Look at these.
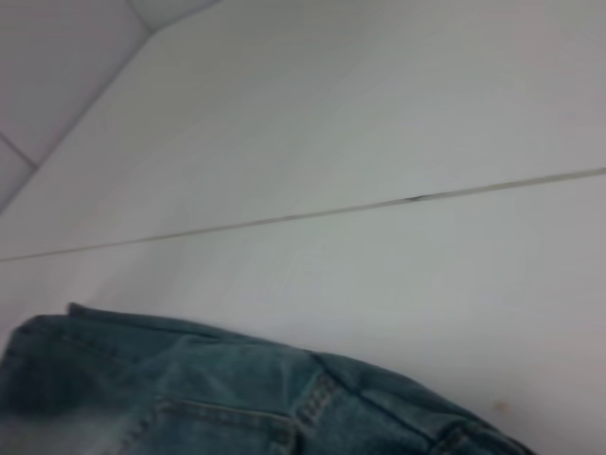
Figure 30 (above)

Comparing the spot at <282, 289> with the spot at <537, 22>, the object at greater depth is the spot at <537, 22>.
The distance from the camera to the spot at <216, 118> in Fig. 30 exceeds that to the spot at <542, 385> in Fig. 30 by 43 cm.
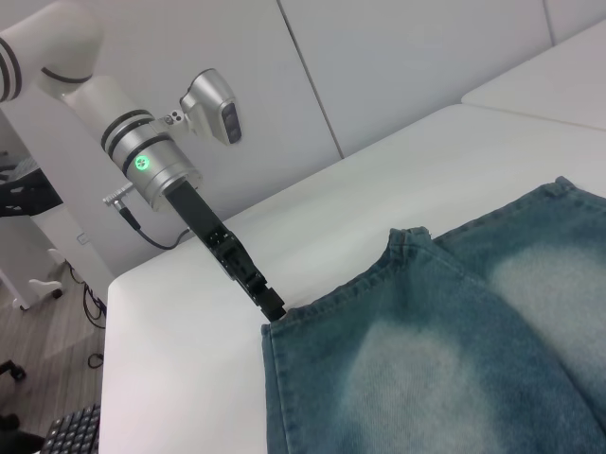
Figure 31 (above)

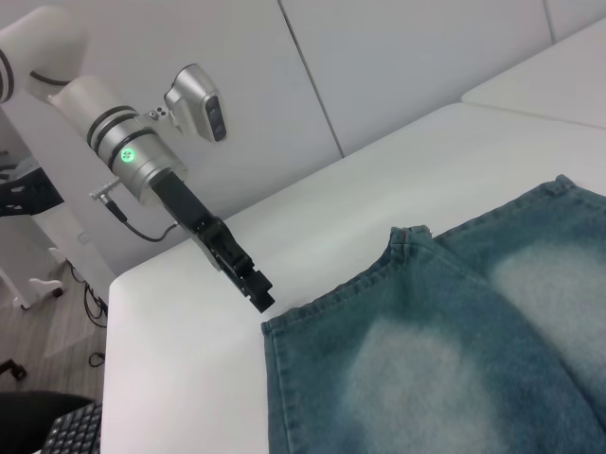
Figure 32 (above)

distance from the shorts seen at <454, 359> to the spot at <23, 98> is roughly 63 cm
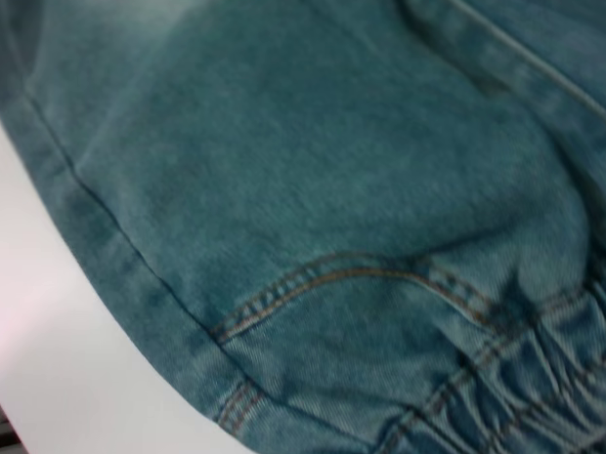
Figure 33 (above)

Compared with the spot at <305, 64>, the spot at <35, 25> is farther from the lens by 6 cm.
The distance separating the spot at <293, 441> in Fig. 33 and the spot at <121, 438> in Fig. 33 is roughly 9 cm.
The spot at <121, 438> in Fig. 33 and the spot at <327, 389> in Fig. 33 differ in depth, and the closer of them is the spot at <327, 389> in Fig. 33.
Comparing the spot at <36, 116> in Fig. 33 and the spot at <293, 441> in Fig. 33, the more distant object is the spot at <36, 116> in Fig. 33.
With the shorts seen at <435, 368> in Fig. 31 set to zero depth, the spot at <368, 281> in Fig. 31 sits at 13 cm.
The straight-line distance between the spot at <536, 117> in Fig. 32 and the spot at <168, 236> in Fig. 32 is 54 cm.
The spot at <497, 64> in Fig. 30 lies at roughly 46 cm from the camera.
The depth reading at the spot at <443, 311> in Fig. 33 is 22 cm.
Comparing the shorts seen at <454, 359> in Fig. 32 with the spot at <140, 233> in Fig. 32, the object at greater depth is the spot at <140, 233> in Fig. 32.
